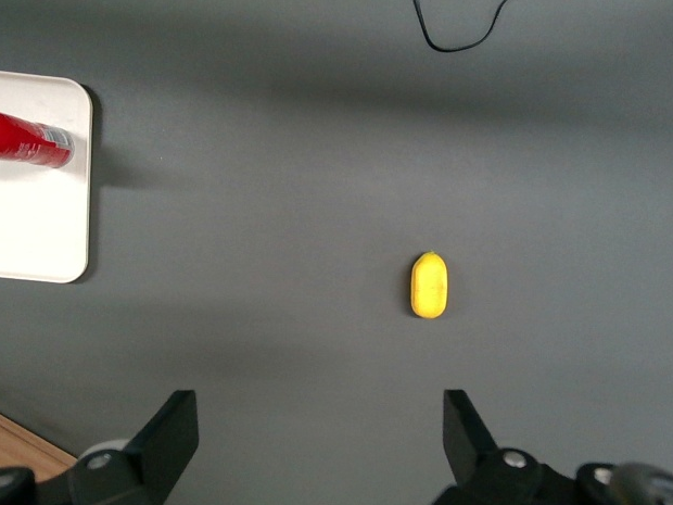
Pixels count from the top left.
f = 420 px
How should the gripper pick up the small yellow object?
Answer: Gently, by its long sides
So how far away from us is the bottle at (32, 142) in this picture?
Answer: Roughly 48 cm.
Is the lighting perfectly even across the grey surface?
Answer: No, there are soft darker bands and shadows across it.
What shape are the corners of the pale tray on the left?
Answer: Rounded
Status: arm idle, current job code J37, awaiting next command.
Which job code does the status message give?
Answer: J37
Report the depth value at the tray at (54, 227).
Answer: It's roughly 56 cm from the lens.
